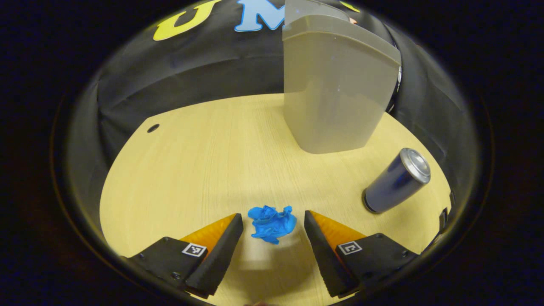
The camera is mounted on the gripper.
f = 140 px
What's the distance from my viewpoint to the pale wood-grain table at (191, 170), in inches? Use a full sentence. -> The range from the camera to the pale wood-grain table at (191, 170) is 8.7 in.
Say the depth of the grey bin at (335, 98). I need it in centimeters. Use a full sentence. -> The grey bin at (335, 98) sits 15.9 cm from the camera.
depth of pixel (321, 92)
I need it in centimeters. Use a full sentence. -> Along the camera's viewing axis, pixel (321, 92) is 15.7 cm out.
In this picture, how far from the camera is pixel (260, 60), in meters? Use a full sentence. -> Pixel (260, 60) has a depth from the camera of 0.450 m.
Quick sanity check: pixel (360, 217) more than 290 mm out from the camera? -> No.
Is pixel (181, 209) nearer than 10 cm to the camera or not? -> No.
